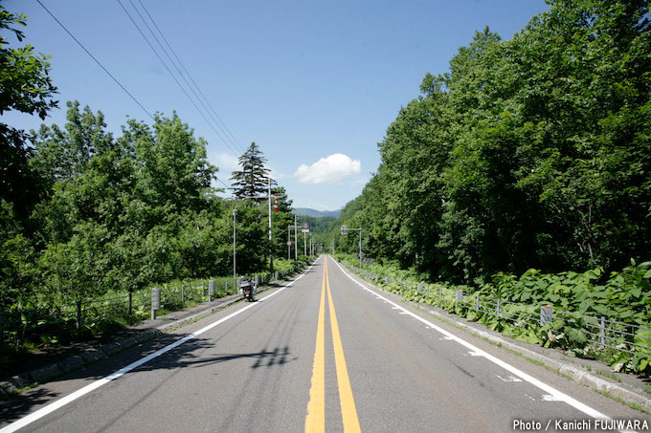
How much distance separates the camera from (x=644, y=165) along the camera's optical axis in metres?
12.7

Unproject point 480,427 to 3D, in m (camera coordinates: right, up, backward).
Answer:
(1.74, -2.39, -3.62)

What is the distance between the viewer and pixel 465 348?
24.3ft

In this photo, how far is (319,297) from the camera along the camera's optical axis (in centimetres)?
1944

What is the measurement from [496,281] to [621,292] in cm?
435

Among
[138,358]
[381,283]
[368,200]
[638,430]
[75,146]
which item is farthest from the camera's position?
[368,200]

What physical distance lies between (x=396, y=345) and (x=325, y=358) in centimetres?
213

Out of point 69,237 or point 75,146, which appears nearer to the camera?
point 69,237

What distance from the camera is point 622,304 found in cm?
644

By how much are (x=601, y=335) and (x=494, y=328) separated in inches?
118

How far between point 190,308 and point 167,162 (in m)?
31.2

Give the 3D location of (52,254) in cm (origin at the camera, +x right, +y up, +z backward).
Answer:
(-935, -131, -1096)

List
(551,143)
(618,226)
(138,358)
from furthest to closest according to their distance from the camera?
(551,143)
(618,226)
(138,358)

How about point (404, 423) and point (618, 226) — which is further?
point (618, 226)

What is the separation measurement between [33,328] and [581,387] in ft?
33.8

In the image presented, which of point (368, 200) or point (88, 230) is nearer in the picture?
point (88, 230)

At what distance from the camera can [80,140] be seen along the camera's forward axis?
155 ft

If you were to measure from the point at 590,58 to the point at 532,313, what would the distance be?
14.3 m

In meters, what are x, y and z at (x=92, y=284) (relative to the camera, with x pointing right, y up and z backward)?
(-8.47, -2.47, -11.65)

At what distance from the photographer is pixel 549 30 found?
18359 millimetres

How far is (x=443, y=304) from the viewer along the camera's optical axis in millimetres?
13664

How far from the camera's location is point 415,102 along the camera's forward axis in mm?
27750

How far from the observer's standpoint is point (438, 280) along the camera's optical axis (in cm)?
3083
